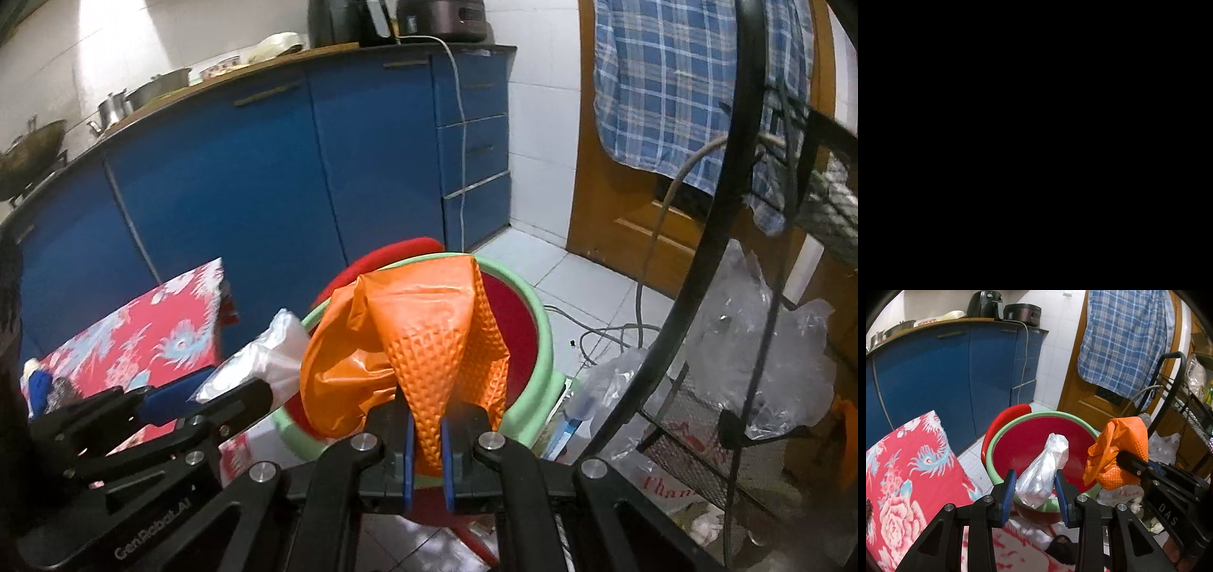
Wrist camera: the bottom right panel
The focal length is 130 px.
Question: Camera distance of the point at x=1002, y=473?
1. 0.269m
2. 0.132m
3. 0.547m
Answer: 1.

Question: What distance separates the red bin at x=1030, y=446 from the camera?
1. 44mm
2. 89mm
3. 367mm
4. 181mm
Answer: 3.

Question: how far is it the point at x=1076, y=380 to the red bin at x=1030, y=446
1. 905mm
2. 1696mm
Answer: 1.

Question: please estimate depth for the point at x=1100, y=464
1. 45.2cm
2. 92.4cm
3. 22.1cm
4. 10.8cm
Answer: 4.

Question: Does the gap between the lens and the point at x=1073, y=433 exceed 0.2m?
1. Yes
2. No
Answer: 1.

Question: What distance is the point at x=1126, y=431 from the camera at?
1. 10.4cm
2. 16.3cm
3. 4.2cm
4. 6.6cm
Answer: 1.

